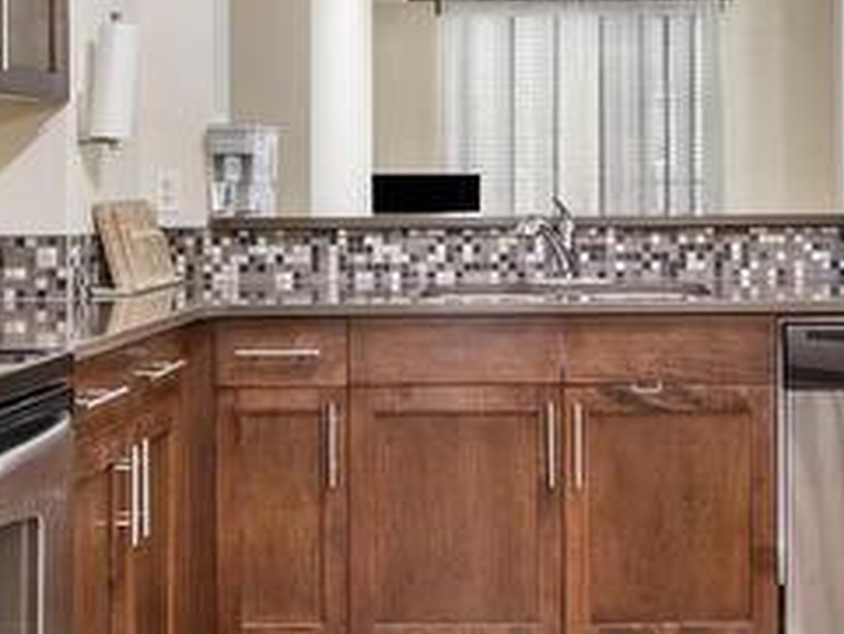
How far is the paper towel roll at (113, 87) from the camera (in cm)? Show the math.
Edge pixels: (118, 13), (106, 145)
True size: about 28.8 cm
Apparent size = sqrt((118 - 106)^2 + (145 - 13)^2) = 133 px
Focal length: about 1310 px
Distance = focal length * true size / apparent size = 1310 * 28.8 / 133 = 283.7 cm
